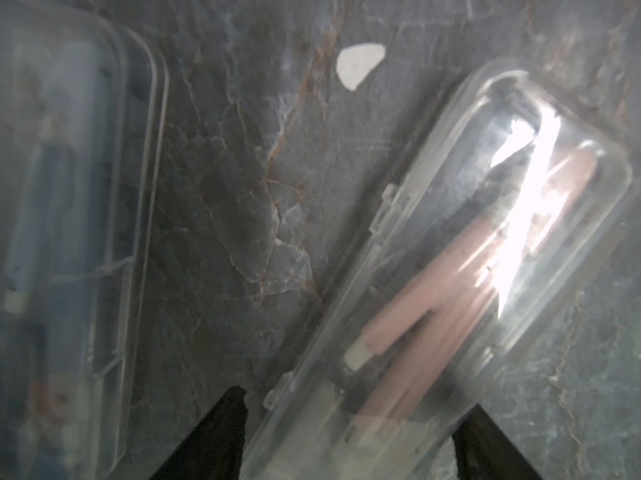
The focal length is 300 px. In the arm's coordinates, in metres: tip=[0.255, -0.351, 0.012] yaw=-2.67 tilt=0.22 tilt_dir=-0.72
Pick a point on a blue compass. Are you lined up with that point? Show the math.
Blue compass: at (43, 244)
Going straight down, the gripper lands at: (348, 397)
Error right in the picture ≈ -0.090 m
Error up in the picture ≈ 0.047 m
Picture right, in the arm's axes = (cos(yaw), sin(yaw)) = (cos(-2.67), sin(-2.67)) = (-0.891, -0.454)
Picture up, in the arm's axes = (-sin(yaw), cos(yaw)) = (0.454, -0.891)
Move = error right × picture right + error up × picture up = -0.090 × (-0.891, -0.454) + 0.047 × (0.454, -0.891) = (0.102, -0.001) m
Target = tip + move = (0.255, -0.351) + (0.102, -0.001) = (0.357, -0.352) m
Length of the move = √(0.102² + (-0.001)²) = 0.102 m
Lined up (within 0.02 m)? 0.102 ≥ 0.02, so no
